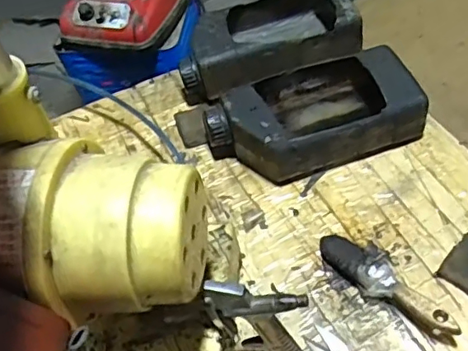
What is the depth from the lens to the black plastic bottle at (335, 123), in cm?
60.4
